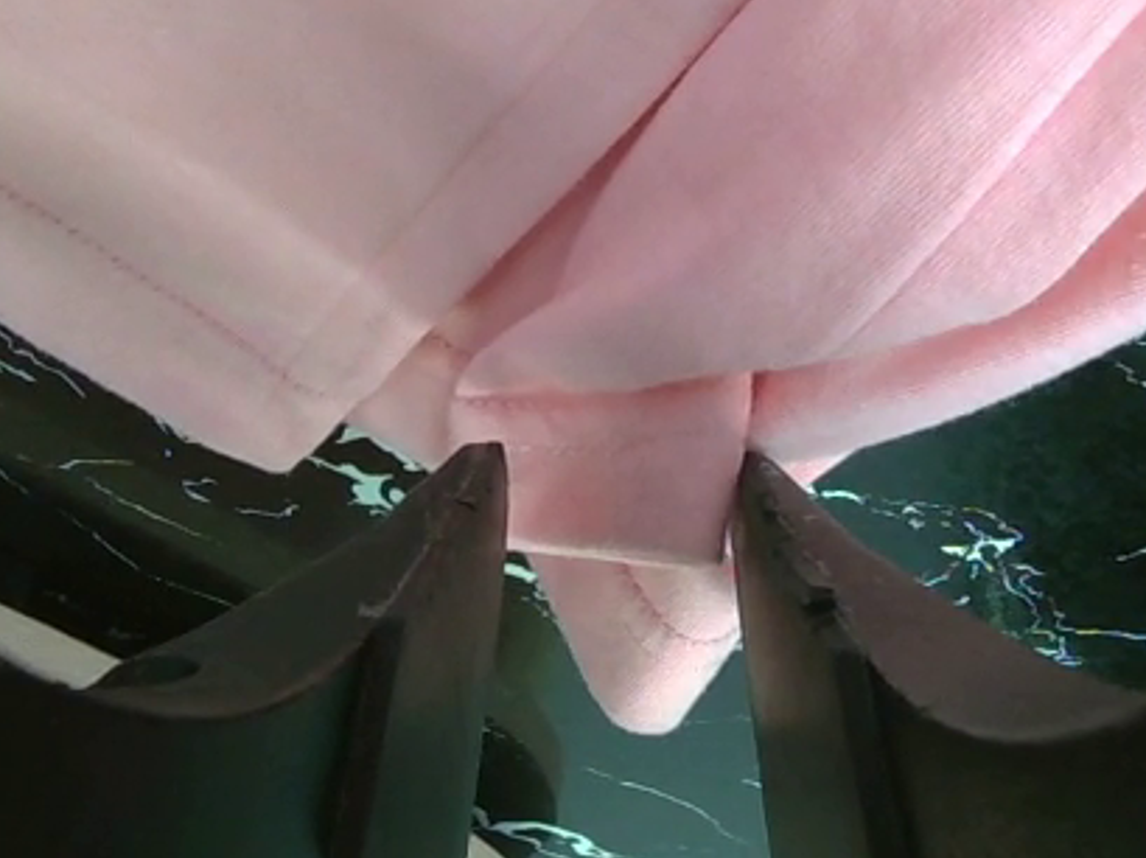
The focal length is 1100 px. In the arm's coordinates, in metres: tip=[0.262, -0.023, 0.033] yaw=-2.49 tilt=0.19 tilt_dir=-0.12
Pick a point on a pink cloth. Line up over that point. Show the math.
Pink cloth: pixel (631, 65)
Where the gripper would land: (617, 477)
Offset right in the image: about -0.002 m
Offset up in the image: about 0.048 m
Image right, in the arm's axes = (cos(yaw), sin(yaw)) = (cos(-2.49), sin(-2.49)) = (-0.795, -0.606)
Image up, in the arm's axes = (-sin(yaw), cos(yaw)) = (0.606, -0.795)
Move = offset right * image right + offset up * image up = -0.002 * (-0.795, -0.606) + 0.048 * (0.606, -0.795) = (0.031, -0.037) m
Target = tip + move = (0.262, -0.023) + (0.031, -0.037) = (0.293, -0.060) m
Distance to move = sqrt(0.031^2 + (-0.037)^2) = 0.048 m
Lined up to begin with (within 0.02 m)? 0.048 >= 0.02, so no
